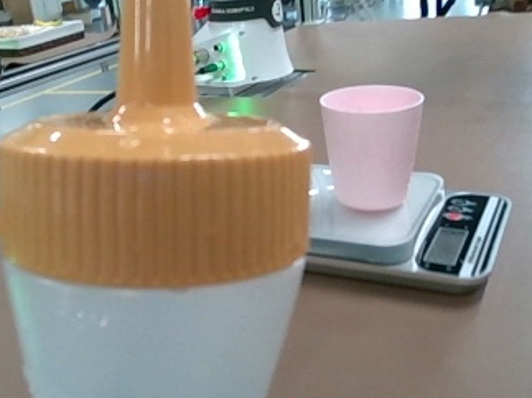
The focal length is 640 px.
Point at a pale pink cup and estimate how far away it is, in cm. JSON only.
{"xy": [369, 119], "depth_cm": 44.8}
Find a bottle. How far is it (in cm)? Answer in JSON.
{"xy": [150, 222], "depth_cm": 8.1}
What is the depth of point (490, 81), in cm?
95.6
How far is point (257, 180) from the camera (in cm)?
8.5
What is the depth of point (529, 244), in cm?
48.8
